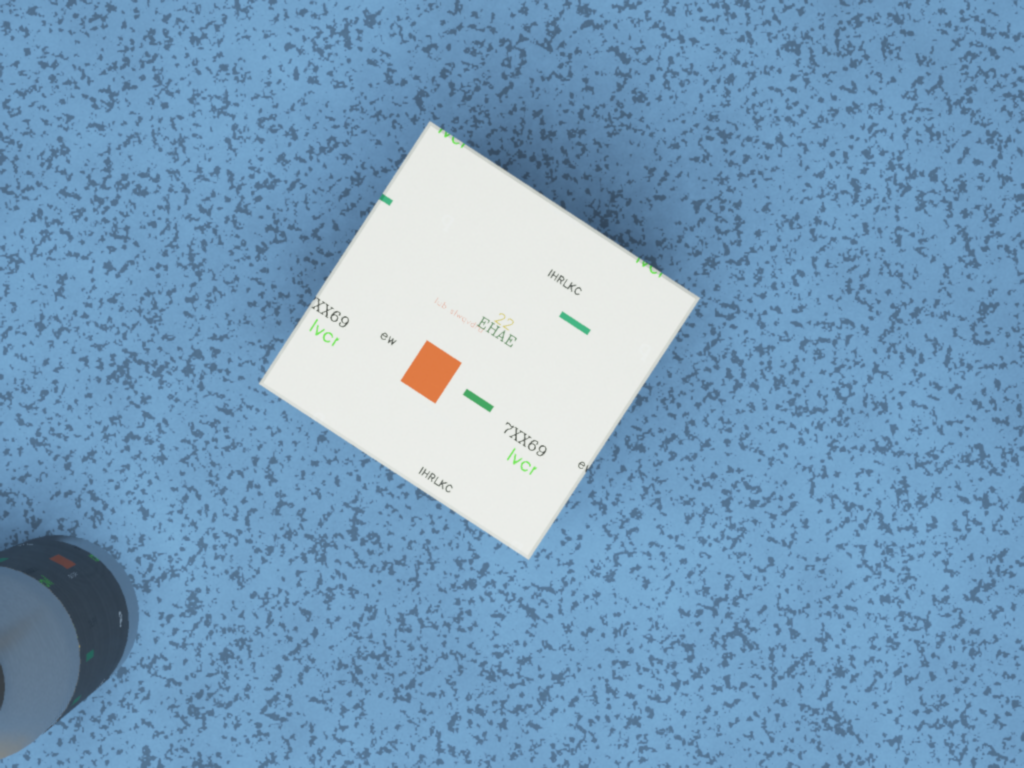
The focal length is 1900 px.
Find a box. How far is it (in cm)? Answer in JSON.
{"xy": [479, 340], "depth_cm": 42.9}
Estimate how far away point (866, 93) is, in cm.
54.9
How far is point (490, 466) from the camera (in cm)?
42.9
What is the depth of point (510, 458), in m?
0.429
